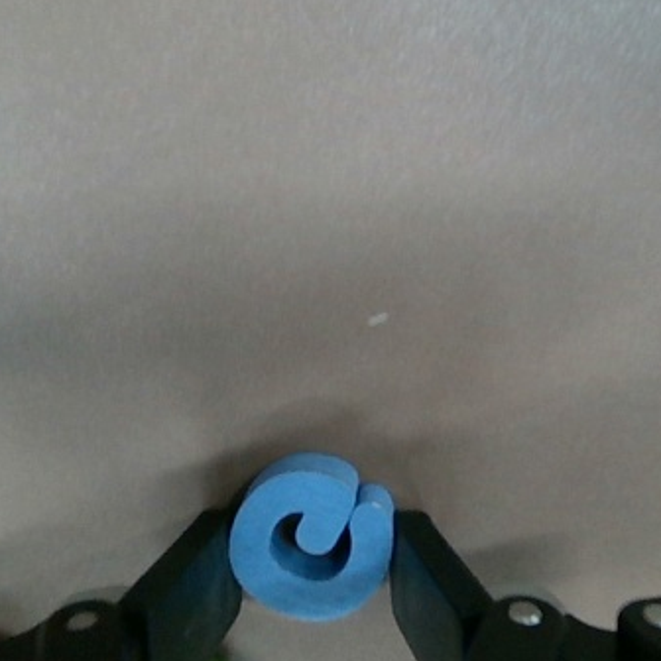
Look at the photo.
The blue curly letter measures 31 millimeters across.
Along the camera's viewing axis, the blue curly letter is 144 millimeters out.
